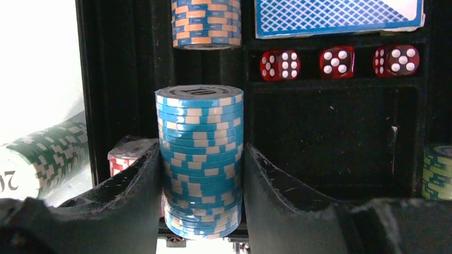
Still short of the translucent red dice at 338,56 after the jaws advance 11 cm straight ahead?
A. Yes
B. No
B. No
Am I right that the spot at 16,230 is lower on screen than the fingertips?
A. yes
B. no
A. yes
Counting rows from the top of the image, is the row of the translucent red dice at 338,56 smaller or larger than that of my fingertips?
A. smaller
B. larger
A. smaller
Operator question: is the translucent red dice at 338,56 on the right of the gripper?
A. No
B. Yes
B. Yes
